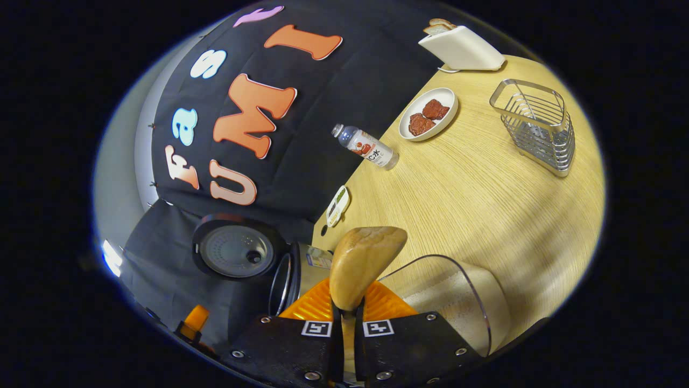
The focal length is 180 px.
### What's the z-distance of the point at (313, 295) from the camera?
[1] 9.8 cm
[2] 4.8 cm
[1]

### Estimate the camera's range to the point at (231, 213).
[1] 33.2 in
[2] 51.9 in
[1]

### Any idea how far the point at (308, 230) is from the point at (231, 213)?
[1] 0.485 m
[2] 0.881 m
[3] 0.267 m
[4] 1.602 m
[1]

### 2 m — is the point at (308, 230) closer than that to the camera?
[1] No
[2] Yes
[2]

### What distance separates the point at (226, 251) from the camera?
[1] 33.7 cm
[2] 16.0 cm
[1]

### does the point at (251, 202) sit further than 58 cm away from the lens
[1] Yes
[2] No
[1]

